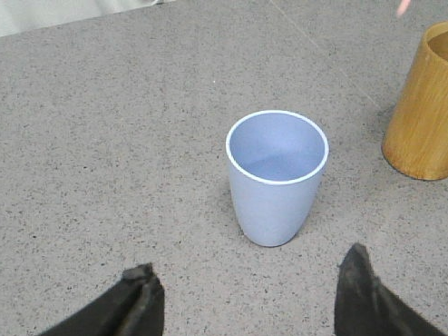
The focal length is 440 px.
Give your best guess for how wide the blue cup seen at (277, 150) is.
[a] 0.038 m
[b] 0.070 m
b
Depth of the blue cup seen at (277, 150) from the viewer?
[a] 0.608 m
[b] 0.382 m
b
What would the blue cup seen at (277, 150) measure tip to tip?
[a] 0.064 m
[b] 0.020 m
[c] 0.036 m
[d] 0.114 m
d
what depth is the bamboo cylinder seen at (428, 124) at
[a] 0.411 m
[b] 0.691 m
a
